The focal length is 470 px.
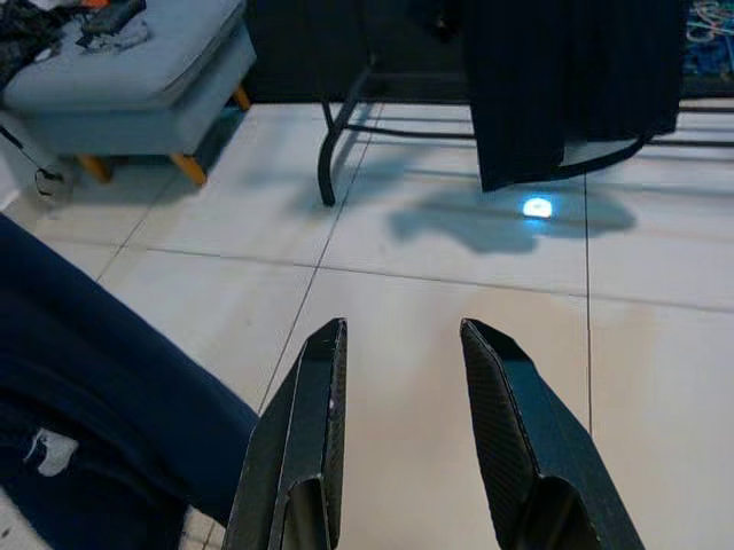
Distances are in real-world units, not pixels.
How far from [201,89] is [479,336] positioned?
1.185 m

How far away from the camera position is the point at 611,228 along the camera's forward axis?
93.5 centimetres

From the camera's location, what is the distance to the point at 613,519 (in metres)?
0.063

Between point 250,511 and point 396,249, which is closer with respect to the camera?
point 250,511

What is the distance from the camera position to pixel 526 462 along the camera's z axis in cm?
6.9

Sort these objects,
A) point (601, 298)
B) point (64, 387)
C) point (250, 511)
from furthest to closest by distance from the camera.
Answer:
point (601, 298) > point (64, 387) > point (250, 511)

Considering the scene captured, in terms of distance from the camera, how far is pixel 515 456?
0.073 meters

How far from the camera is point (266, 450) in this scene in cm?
7.2

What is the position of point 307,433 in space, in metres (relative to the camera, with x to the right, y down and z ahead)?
(-0.009, 0.026, 0.072)

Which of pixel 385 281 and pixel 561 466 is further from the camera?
pixel 385 281

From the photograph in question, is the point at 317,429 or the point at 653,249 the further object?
the point at 653,249

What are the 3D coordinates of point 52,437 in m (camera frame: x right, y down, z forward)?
(-0.141, 0.076, 0.207)

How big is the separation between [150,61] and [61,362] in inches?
38.31

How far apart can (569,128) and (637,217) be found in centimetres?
31.1

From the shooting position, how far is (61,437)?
209 millimetres

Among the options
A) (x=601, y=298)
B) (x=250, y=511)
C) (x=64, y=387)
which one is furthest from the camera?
(x=601, y=298)

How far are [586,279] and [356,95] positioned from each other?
0.686 metres

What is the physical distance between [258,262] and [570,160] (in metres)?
0.667

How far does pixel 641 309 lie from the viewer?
0.826 metres

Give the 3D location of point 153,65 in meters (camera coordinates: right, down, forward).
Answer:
(-0.449, -0.425, 0.974)

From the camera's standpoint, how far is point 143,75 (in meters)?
0.961

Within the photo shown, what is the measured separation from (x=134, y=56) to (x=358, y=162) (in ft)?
1.804

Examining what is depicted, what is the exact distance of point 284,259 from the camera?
1.038 meters
